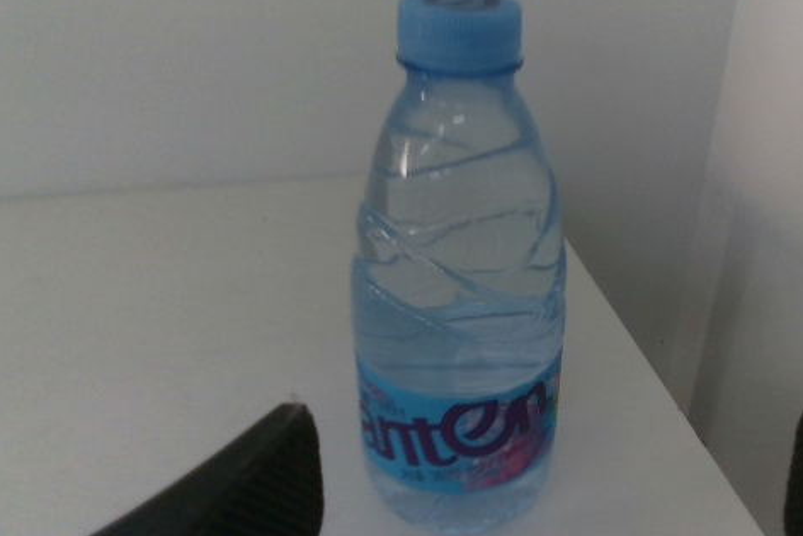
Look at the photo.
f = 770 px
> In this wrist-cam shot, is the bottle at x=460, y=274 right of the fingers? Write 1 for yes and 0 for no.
0
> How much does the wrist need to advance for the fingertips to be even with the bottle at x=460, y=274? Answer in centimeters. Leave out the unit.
9.5
